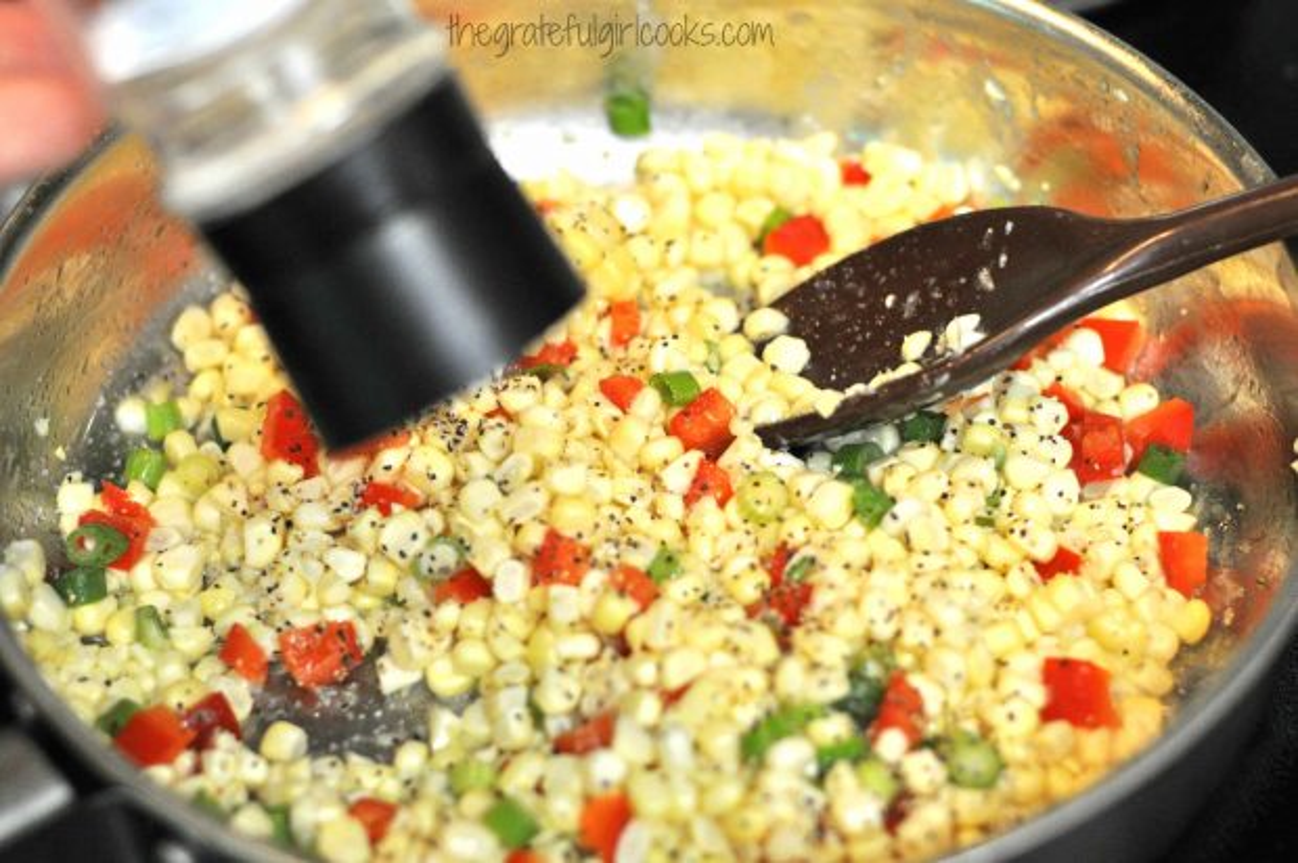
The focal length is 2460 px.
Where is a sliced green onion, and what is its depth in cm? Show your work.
Pixel: (865, 688)
Endpoints: (853, 721), (882, 650)
Span in pixels = sqrt((882 - 853)^2 + (721 - 650)^2) = 77 px
Real span: about 1.4 cm
Depth = focal length * real span / span in pixels = 2460 * 1.4 / 77 = 44.7 cm
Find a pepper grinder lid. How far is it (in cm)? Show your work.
Pixel: (398, 271)
Endpoints: (281, 355), (516, 187)
Span in pixels = sqrt((516 - 281)^2 + (355 - 187)^2) = 289 px
Real span: about 4.1 cm
Depth = focal length * real span / span in pixels = 2460 * 4.1 / 289 = 34.9 cm
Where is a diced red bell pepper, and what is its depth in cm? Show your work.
Pixel: (289, 434)
Endpoints: (273, 396), (308, 476)
Span in pixels = sqrt((308 - 273)^2 + (476 - 396)^2) = 87 px
Real span: about 1.7 cm
Depth = focal length * real span / span in pixels = 2460 * 1.7 / 87 = 48.1 cm
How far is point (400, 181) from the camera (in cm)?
34.4
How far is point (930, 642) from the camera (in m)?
0.439
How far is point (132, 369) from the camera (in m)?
0.509
